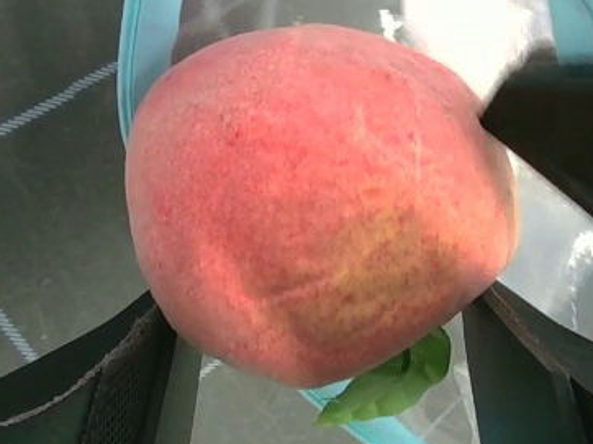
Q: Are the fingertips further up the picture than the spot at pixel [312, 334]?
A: Yes
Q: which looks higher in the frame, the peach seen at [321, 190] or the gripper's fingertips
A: The peach seen at [321, 190]
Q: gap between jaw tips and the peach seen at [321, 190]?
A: About 5.5cm
